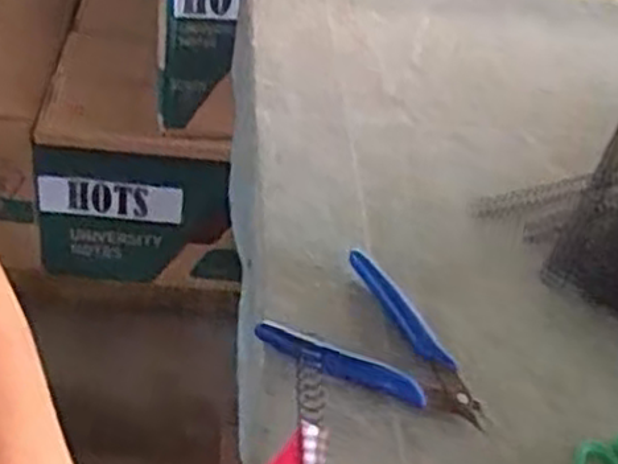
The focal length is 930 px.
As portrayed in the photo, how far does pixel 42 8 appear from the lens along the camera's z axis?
5.595 ft

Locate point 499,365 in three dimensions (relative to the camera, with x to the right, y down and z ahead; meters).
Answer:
(0.102, 0.071, 0.503)

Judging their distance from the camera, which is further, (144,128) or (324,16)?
(144,128)

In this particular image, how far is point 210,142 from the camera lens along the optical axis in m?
1.338

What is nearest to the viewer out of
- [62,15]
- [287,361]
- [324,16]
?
[287,361]

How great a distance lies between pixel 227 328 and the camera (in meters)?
1.534

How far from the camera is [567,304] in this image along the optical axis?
1.790 feet

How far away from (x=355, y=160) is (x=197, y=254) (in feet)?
2.901

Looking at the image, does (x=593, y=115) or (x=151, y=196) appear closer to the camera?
(x=593, y=115)

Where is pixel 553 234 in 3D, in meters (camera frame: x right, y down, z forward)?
(0.153, 0.002, 0.590)

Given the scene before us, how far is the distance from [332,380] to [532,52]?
41.8cm

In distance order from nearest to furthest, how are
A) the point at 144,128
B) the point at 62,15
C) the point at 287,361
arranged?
the point at 287,361 → the point at 144,128 → the point at 62,15

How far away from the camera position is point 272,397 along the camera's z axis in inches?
18.99

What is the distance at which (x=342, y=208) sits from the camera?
592 mm

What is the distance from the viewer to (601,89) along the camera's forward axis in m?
0.732

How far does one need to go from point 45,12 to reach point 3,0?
0.268 feet

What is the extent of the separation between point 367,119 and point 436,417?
0.895 feet

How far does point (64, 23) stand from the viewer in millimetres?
1706

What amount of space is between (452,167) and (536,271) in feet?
0.359

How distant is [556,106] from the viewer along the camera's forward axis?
714 millimetres

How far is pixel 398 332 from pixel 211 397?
3.128ft

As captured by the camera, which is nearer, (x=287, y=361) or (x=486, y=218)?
(x=287, y=361)

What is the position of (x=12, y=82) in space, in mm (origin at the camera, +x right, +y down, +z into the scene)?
(-483, -243, 1499)
